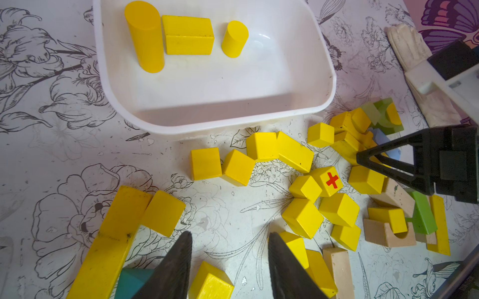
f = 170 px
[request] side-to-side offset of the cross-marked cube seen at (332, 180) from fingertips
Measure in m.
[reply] Right by 0.131 m
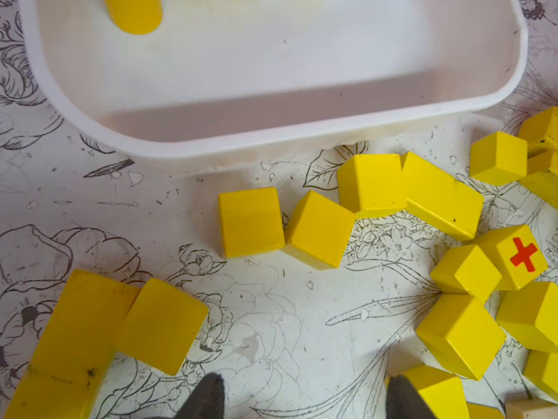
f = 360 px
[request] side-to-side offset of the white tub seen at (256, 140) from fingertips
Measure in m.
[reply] Left by 0.021 m
